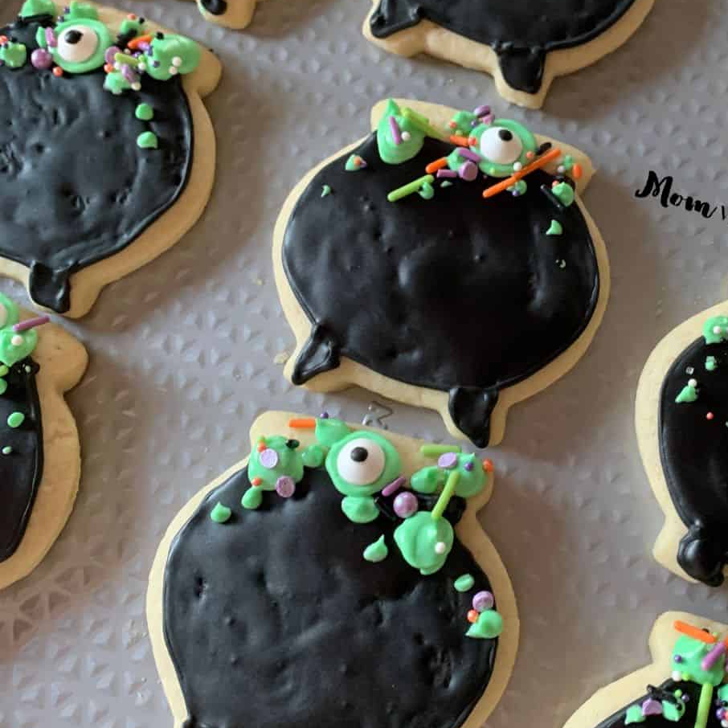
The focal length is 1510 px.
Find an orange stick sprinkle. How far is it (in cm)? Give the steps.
Location: (522, 173)
Endpoints: (482, 198), (561, 149)
Span in the image = √((561 − 482)² + (198 − 149)²) = 93 px
Actual span ≈ 2.1 cm
Distance = focal length × actual span / span in the image = 1510 × 2.1 / 93 = 34.1 cm
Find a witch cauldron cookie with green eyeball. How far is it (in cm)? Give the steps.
Location: (442, 264)
Endpoints: (276, 281), (603, 247)
Span in the image = √((603 − 276)² + (281 − 247)²) = 329 px
Actual span ≈ 7.3 cm
Distance = focal length × actual span / span in the image = 1510 × 7.3 / 329 = 33.5 cm
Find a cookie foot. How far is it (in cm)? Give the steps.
Location: (472, 411)
Endpoints: (466, 386), (482, 446)
Span in the image = √((482 − 466)² + (446 − 386)²) = 62 px
Actual span ≈ 1.3 cm
Distance = focal length × actual span / span in the image = 1510 × 1.3 / 62 = 31.7 cm
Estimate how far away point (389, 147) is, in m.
0.338
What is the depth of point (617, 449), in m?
0.333
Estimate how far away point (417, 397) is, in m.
0.330
